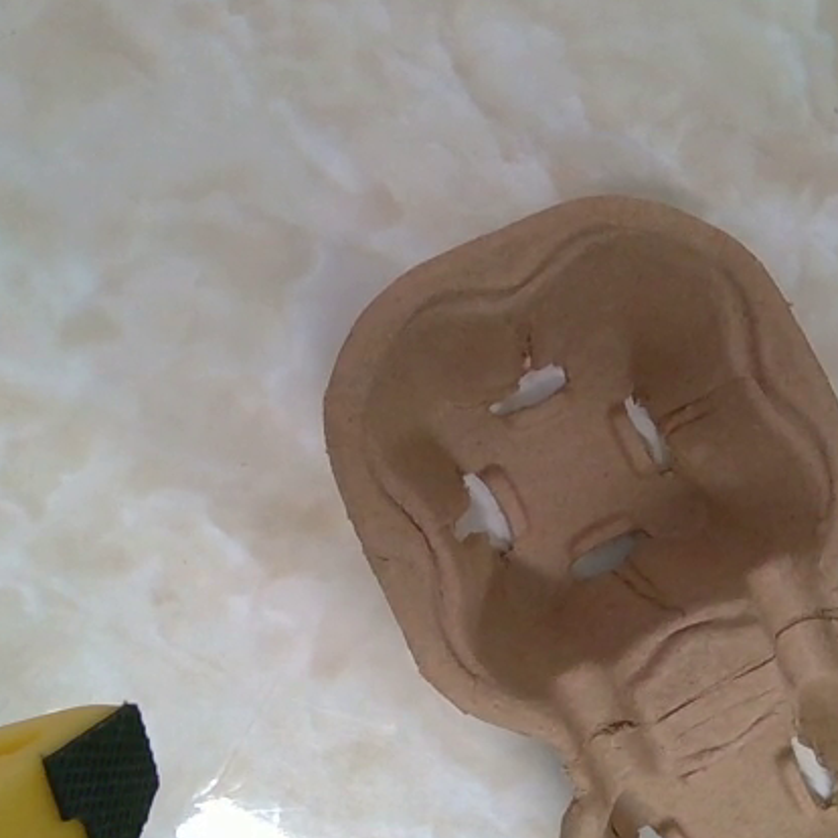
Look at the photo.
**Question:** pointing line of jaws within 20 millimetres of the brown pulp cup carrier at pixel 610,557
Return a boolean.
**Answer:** false

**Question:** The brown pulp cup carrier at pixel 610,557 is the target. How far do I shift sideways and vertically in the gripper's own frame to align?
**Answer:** right 18 millimetres / down 43 millimetres

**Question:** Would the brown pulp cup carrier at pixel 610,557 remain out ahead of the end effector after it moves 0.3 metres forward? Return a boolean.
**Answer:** false

